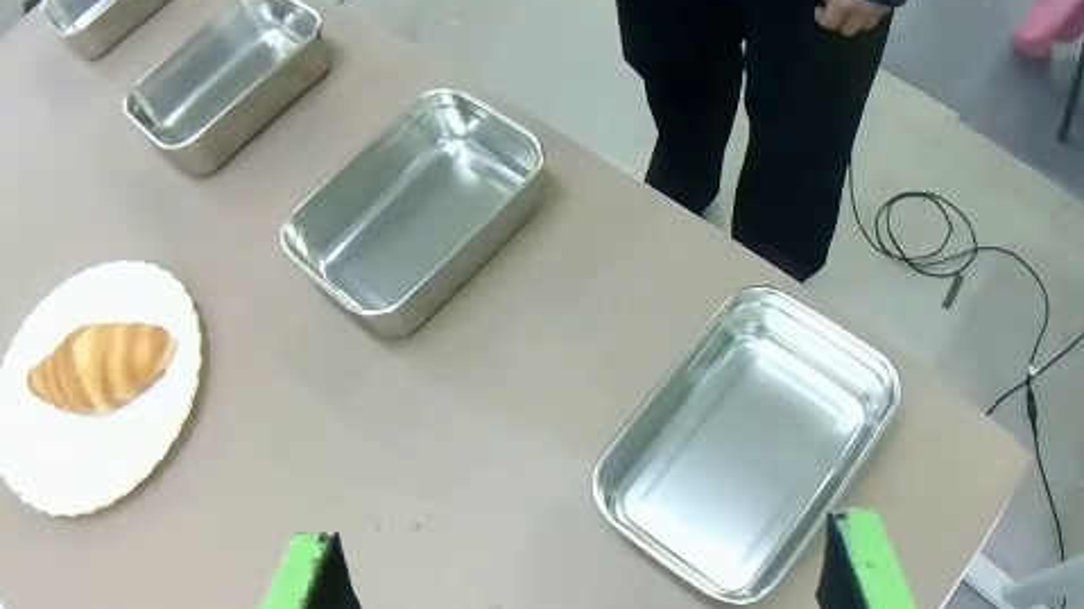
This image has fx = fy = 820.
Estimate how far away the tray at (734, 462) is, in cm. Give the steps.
True size: about 18.5 cm
Edge pixels: (661, 560), (833, 324)
Apparent size = sqrt((833 - 661)^2 + (560 - 324)^2) = 292 px
Distance = focal length * true size / apparent size = 820 * 18.5 / 292 = 52.0 cm
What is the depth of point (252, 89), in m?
0.641
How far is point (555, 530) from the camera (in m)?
0.519
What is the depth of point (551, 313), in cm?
58.3
